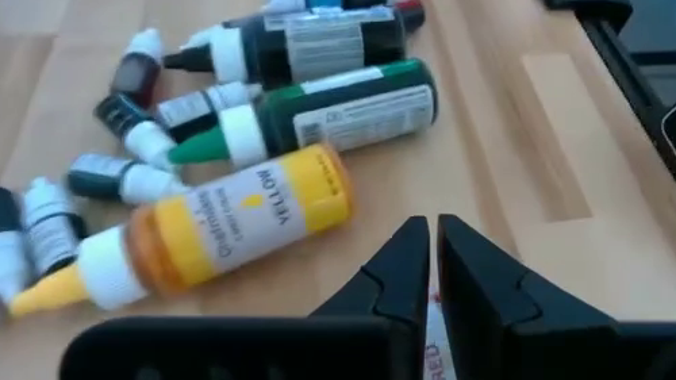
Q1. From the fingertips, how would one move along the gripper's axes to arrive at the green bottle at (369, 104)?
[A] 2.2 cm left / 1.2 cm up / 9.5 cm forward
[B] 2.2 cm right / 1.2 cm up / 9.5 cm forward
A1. A

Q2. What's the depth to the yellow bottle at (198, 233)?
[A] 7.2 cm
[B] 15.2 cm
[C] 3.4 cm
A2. B

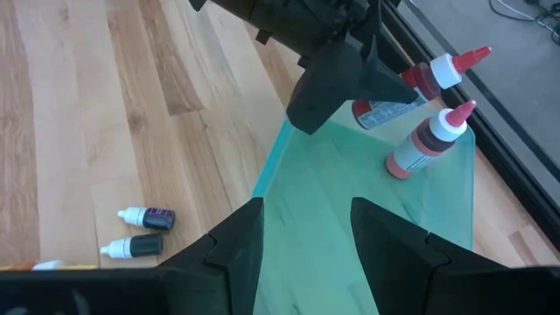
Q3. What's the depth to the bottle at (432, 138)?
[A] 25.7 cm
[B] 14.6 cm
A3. A

